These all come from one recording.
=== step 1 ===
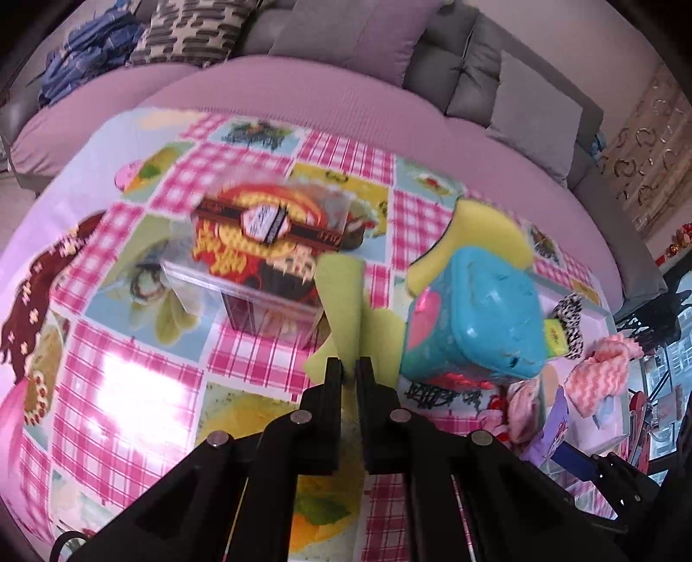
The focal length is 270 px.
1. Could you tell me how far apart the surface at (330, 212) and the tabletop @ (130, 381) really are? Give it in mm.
Roughly 181 millimeters.
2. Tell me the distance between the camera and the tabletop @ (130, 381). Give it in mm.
Roughly 130 millimeters.
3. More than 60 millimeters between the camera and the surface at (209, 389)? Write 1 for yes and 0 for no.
1
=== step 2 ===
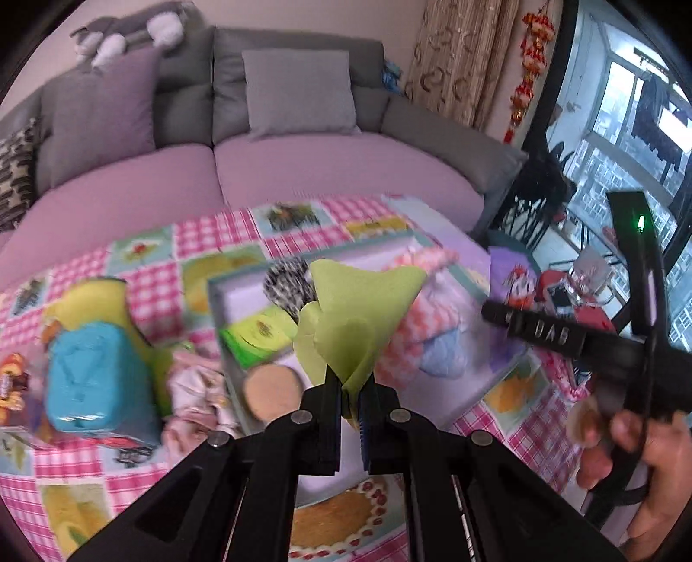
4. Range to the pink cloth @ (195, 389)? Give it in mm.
Roughly 166 millimeters.
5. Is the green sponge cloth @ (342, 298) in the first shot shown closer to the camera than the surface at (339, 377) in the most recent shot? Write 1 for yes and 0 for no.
0
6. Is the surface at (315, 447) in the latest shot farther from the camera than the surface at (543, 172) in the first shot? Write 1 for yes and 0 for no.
0
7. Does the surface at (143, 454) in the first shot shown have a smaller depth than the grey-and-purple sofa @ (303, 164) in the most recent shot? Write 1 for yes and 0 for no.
1
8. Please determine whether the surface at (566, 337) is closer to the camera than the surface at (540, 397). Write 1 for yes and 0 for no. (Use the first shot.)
0
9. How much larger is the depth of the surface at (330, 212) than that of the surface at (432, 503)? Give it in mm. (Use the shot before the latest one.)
Roughly 124 millimeters.
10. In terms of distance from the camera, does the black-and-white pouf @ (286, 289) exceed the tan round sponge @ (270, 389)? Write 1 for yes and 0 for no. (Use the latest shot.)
1
